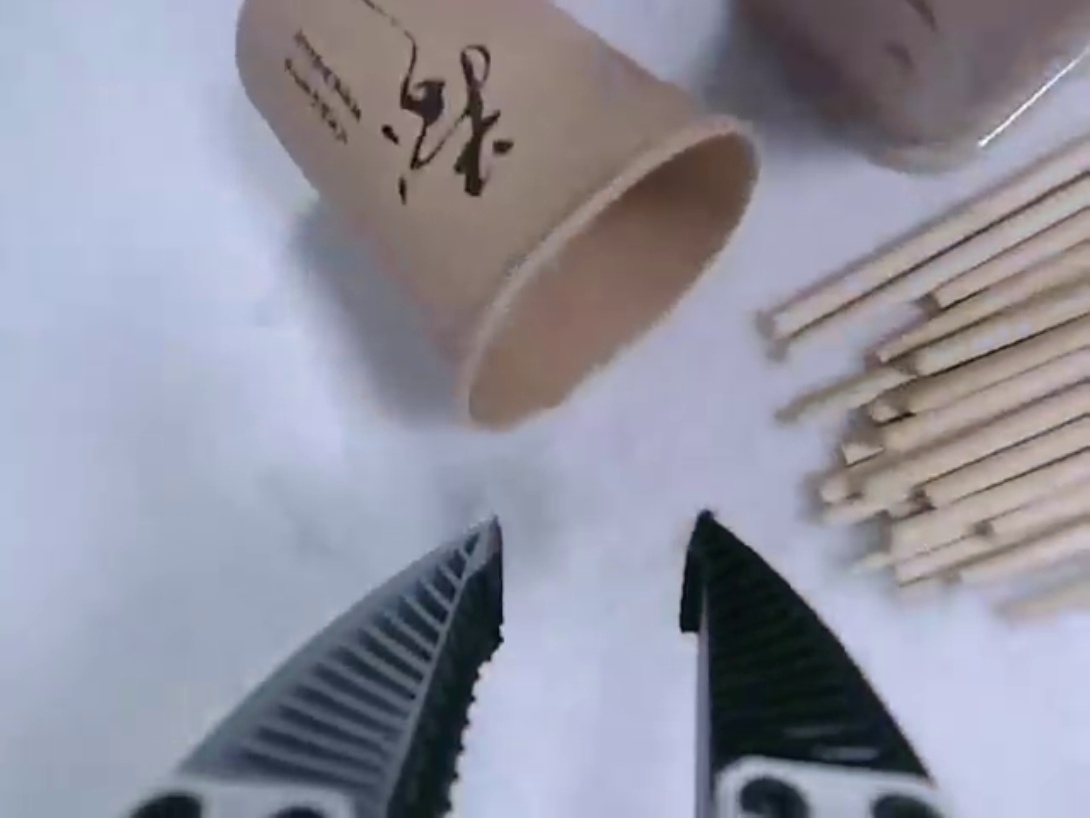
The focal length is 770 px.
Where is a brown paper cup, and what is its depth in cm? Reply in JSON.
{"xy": [494, 188], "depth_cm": 11.4}
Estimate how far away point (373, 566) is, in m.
0.20
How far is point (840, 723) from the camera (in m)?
0.08
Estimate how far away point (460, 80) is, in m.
0.12
